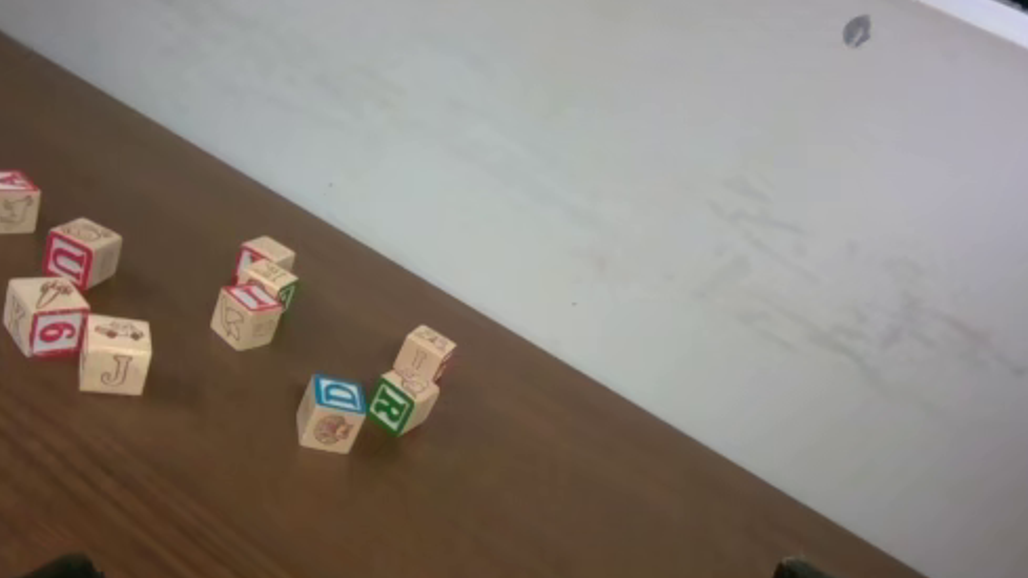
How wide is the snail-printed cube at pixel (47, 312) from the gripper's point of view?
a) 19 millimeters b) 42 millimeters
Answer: b
